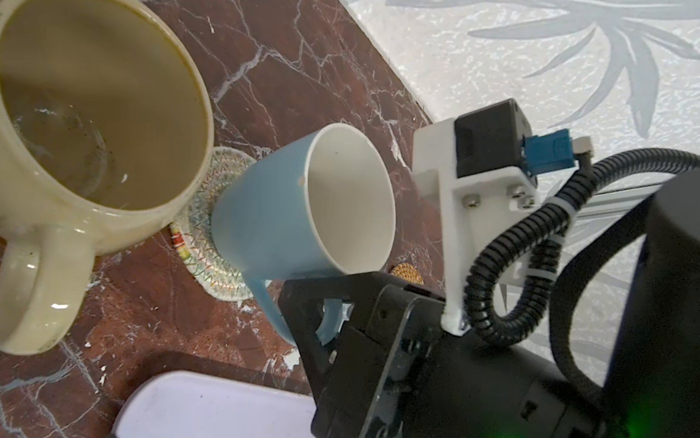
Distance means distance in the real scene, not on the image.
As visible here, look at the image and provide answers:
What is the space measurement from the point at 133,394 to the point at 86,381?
25 millimetres

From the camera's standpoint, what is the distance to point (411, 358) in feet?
0.494

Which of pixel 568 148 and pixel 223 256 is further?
pixel 223 256

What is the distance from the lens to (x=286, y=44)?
0.386 m

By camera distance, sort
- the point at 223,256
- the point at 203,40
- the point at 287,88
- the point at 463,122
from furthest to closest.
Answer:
1. the point at 287,88
2. the point at 203,40
3. the point at 223,256
4. the point at 463,122

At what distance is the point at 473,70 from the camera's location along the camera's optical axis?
1.994ft

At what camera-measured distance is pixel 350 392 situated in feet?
0.474

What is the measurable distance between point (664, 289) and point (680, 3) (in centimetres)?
56.5

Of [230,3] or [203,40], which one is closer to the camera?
[203,40]

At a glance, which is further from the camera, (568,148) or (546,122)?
(546,122)

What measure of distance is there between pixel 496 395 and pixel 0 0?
0.202 metres

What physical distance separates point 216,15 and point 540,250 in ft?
0.949

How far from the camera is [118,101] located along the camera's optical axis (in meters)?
0.198

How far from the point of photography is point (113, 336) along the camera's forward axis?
222 millimetres

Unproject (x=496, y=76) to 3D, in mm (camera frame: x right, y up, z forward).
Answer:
(206, 190, 614)

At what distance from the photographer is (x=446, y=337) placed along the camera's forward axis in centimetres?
16.1

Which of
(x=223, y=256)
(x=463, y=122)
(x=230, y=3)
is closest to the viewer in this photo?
(x=463, y=122)

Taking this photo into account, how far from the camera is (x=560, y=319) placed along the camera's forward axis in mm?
150

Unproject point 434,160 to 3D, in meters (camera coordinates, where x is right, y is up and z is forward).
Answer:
(0.037, 0.024, 0.187)

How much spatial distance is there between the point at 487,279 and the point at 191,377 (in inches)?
7.47

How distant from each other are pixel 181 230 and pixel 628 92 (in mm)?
639

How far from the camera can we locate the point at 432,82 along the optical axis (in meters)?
0.630

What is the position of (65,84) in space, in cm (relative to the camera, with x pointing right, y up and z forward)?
(-14.4, 6.4, 19.6)
